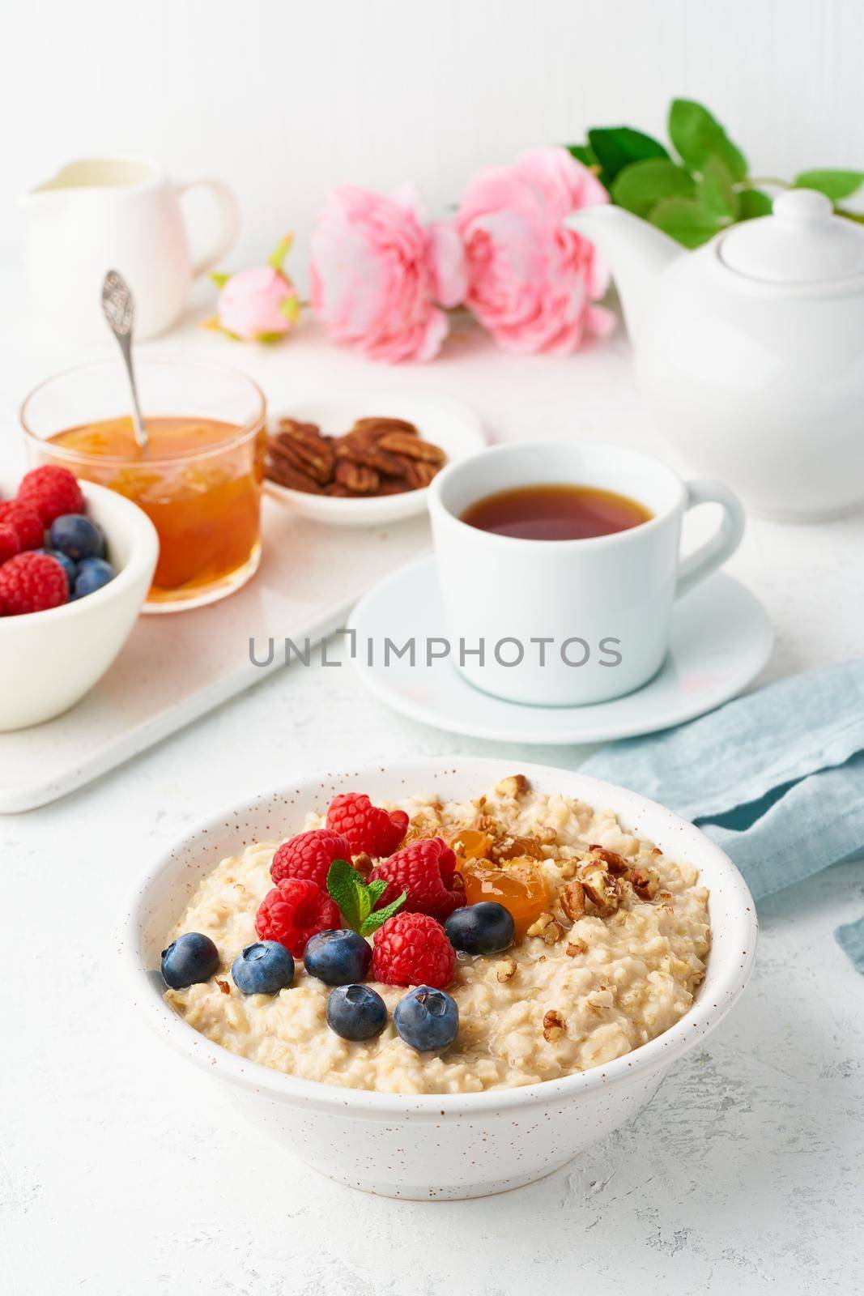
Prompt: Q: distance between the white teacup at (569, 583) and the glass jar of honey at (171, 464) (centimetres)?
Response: 17.1 centimetres

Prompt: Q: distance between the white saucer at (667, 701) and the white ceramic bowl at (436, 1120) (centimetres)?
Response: 24.8 centimetres

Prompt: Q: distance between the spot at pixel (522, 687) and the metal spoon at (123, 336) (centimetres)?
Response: 23.0 centimetres

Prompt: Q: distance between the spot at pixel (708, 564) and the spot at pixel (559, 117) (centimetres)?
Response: 45.3 centimetres

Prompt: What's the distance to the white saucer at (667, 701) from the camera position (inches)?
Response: 31.2 inches

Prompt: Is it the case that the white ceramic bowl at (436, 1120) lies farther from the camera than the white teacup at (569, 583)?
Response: No

